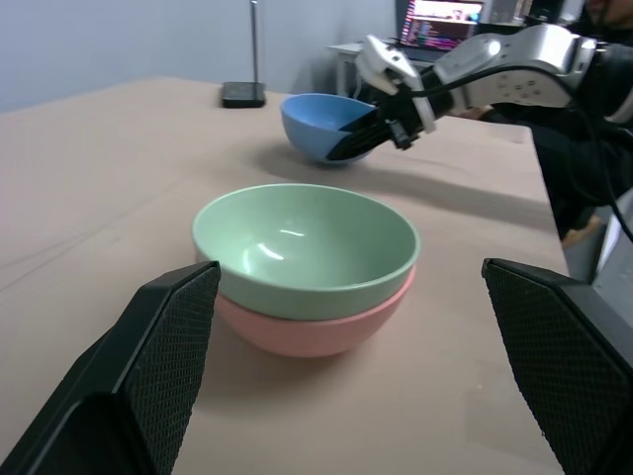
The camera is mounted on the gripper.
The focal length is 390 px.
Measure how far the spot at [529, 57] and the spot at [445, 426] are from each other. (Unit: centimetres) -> 32.6 centimeters
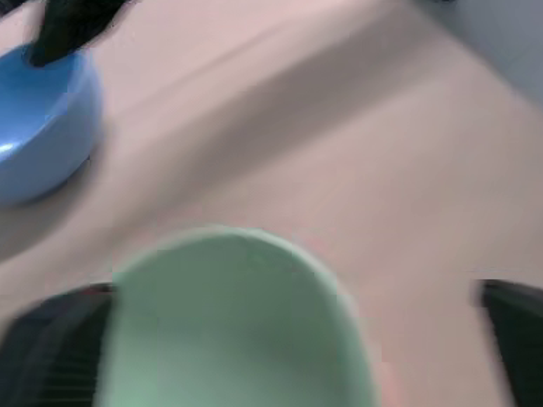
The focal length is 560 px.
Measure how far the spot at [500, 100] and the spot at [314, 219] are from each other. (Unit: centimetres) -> 10.8 centimeters
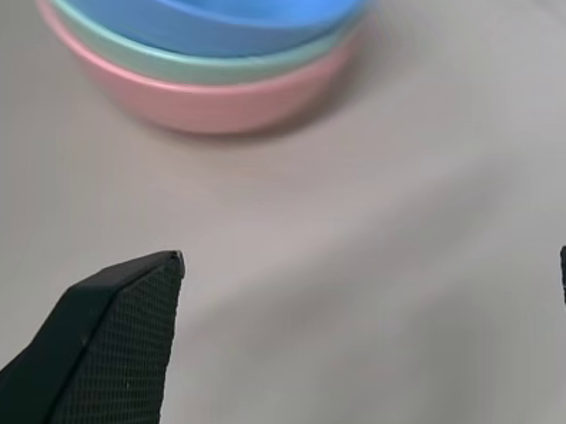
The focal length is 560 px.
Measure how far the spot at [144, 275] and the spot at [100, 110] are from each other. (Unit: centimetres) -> 19.5 centimeters
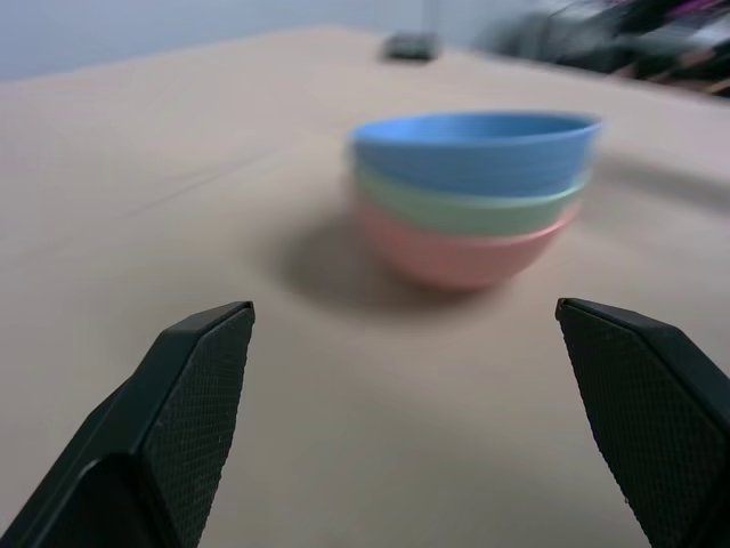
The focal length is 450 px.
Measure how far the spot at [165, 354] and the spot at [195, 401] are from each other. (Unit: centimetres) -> 0.9 centimeters
